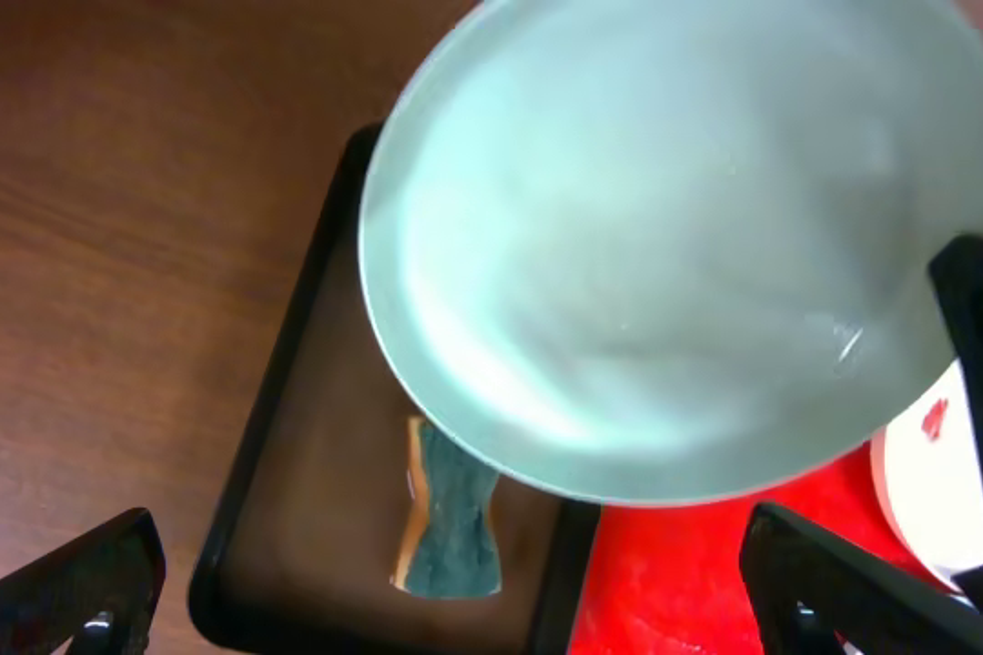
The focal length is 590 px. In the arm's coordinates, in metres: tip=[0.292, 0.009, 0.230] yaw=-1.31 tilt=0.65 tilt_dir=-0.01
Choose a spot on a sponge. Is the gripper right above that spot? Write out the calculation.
Sponge: pixel (454, 535)
Where the gripper would land: (368, 459)
Gap right in the picture ≈ 0.044 m
Gap up in the picture ≈ -0.037 m
Picture right, in the arm's axes = (cos(yaw), sin(yaw)) = (cos(-1.31), sin(-1.31)) = (0.258, -0.966)
Picture up, in the arm's axes = (-sin(yaw), cos(yaw)) = (0.966, 0.258)
Move = gap right × picture right + gap up × picture up = 0.044 × (0.258, -0.966) + (-0.037) × (0.966, 0.258) = (-0.024, -0.052) m
New position = tip + move = (0.292, 0.009) + (-0.024, -0.052) = (0.268, -0.043) m
Length of the move = √((-0.024)² + (-0.052)²) = 0.057 m
Lined up (within 0.02 m)? 0.057 ≥ 0.02, so no
